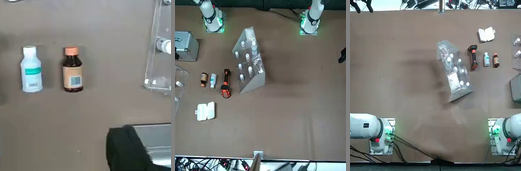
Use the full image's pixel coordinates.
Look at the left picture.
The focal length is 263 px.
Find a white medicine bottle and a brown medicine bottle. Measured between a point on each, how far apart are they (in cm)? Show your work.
White medicine bottle: at (29, 69), depth ~ 57.1 cm
Brown medicine bottle: at (71, 69), depth ~ 57.5 cm
Difference in the image plane ~ 9.1 cm
Depth difference = 57.5 - 57.1 = 0.4 cm
Distance = sqrt(difference in the image plane**2 + depth difference**2) = sqrt(9.1**2 + 0.4**2) = 9.1 cm
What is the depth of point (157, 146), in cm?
53.7
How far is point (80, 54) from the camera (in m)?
0.610
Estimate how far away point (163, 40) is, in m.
0.587
